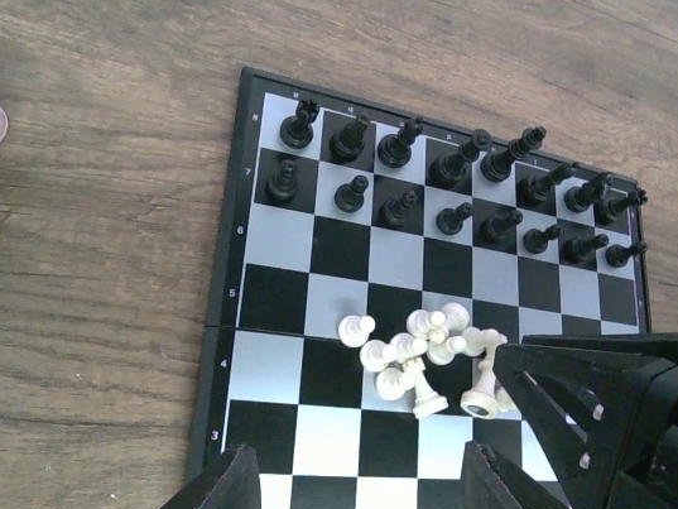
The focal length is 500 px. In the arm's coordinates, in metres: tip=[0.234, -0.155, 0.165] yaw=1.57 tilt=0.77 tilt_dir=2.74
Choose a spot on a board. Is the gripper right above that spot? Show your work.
Board: at (360, 486)
Where the gripper would land: (251, 449)
Error right in the image ≈ 0.052 m
Error up in the image ≈ -0.018 m
Image right, in the arm's axes = (cos(yaw), sin(yaw)) = (cos(1.57), sin(1.57)) = (0.001, 1.000)
Image up, in the arm's axes = (-sin(yaw), cos(yaw)) = (-1.000, 0.001)
Move = error right × image right + error up × image up = 0.052 × (0.001, 1.000) + (-0.018) × (-1.000, 0.001) = (0.018, 0.052) m
New position = tip + move = (0.234, -0.155) + (0.018, 0.052) = (0.252, -0.103) m
Distance to move = √(0.018² + 0.052²) = 0.055 m
Lined up (within 0.02 m)? 0.055 ≥ 0.02, so no
